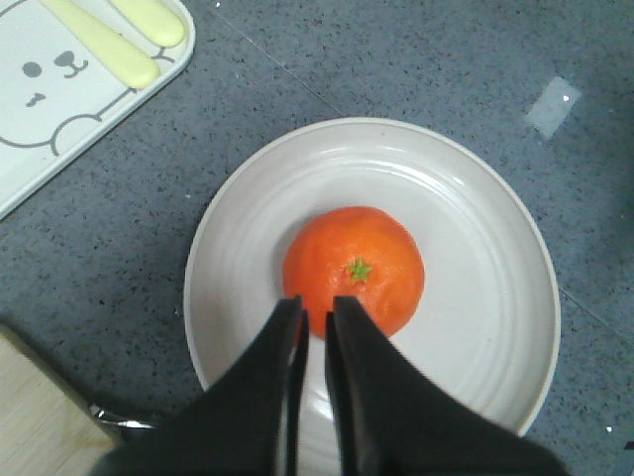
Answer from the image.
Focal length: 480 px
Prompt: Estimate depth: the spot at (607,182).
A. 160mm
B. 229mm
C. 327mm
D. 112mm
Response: C

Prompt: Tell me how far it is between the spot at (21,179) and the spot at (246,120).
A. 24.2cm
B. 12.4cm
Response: B

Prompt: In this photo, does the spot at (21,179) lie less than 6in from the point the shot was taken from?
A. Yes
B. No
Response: B

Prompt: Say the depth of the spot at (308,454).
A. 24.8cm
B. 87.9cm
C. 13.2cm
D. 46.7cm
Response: A

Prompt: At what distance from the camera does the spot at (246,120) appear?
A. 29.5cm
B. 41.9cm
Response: A

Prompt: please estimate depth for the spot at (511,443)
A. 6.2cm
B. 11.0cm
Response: A

